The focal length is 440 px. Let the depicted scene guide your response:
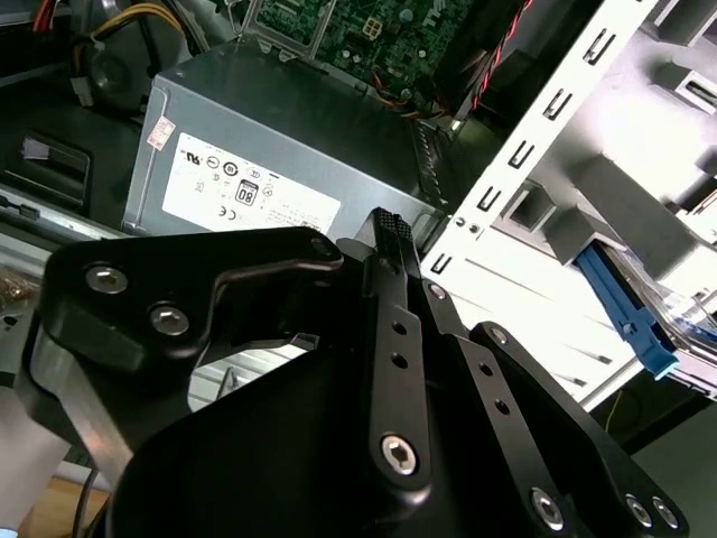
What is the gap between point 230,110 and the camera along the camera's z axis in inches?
7.37

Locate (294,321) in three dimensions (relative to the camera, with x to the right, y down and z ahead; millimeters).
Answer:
(-16, 13, 109)

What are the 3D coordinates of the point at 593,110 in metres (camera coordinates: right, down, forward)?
(0.175, -0.116, 0.327)

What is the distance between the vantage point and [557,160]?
349 mm

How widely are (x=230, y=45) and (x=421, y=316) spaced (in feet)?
0.731

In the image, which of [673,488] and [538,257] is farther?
[673,488]

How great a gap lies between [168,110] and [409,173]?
11.7 cm

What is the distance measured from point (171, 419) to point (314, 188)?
0.149m

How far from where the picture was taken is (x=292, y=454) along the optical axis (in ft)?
0.216

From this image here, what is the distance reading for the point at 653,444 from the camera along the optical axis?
1759 mm

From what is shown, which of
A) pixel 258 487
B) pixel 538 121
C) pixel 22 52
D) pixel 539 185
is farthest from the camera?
pixel 539 185

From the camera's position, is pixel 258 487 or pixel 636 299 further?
pixel 636 299

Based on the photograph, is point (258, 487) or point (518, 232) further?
point (518, 232)

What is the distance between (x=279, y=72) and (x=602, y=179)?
0.805ft

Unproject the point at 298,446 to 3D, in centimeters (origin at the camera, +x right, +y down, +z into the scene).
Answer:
(-0.9, 2.7, 6.7)

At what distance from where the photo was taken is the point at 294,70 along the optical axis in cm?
27.9

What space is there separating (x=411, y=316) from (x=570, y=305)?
38.8 cm

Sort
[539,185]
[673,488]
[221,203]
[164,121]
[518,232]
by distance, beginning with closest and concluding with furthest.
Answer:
[164,121]
[221,203]
[539,185]
[518,232]
[673,488]

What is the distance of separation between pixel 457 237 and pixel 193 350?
5.90 inches

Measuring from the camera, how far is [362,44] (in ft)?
0.959

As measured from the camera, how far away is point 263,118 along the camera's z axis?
0.195 meters

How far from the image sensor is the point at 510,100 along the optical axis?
7.00 inches

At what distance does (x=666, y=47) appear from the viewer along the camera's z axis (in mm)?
301
